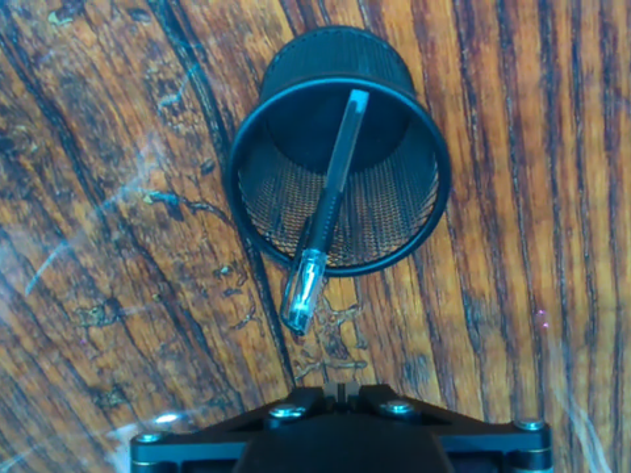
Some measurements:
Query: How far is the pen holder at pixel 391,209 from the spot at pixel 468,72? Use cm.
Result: Roughly 8.4 cm in a straight line.
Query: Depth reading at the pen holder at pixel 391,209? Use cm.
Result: Approximately 29.9 cm.
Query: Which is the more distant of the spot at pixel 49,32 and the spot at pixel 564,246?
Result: The spot at pixel 564,246, I'd say.
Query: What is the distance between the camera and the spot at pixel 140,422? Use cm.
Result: 45.4 cm or so.
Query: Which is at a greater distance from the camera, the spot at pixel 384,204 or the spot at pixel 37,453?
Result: The spot at pixel 37,453 is the farther one.
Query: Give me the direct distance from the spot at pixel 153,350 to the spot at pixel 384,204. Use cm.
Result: Straight line: 19.7 cm.
